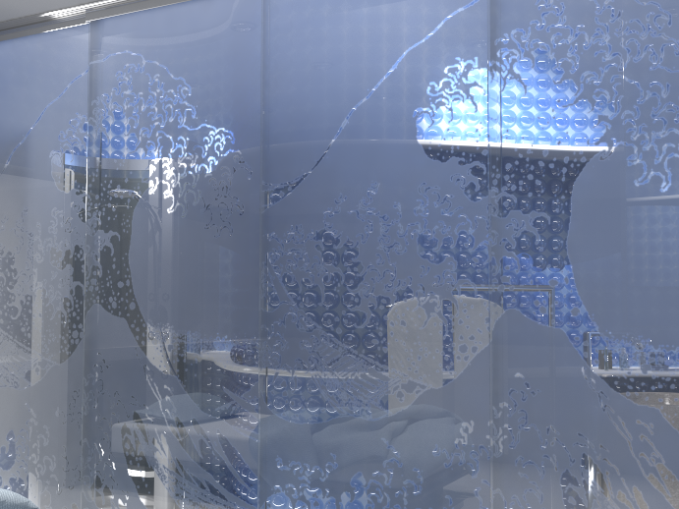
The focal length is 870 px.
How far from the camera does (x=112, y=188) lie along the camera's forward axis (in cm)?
431

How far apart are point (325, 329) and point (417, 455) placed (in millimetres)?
640

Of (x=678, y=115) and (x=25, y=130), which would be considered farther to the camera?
(x=25, y=130)

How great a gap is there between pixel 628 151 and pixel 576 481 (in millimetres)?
1197

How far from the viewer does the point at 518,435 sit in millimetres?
3288

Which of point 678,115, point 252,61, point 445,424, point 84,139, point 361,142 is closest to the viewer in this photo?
point 678,115

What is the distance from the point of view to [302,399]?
3740 mm

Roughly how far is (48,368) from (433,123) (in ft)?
7.91

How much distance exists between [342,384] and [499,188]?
40.9 inches

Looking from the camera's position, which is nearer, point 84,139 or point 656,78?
point 656,78

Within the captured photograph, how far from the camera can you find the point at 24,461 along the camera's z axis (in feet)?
14.9

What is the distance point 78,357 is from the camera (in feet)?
14.4

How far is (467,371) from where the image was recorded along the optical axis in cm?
341

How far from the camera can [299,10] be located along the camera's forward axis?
3.84 m

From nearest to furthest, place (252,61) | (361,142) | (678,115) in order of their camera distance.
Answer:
(678,115)
(361,142)
(252,61)

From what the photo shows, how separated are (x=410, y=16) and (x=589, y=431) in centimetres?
177

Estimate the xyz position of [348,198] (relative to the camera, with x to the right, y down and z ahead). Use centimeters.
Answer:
(4, -23, 368)

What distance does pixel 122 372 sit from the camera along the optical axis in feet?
13.9

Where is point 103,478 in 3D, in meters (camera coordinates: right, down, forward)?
(-1.16, 1.10, 4.25)

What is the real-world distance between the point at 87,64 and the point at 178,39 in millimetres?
606

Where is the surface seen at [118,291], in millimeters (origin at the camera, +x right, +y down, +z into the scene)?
(-1094, 183, 4264)

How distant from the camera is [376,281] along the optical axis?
3.61 metres

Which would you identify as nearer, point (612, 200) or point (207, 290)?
point (612, 200)
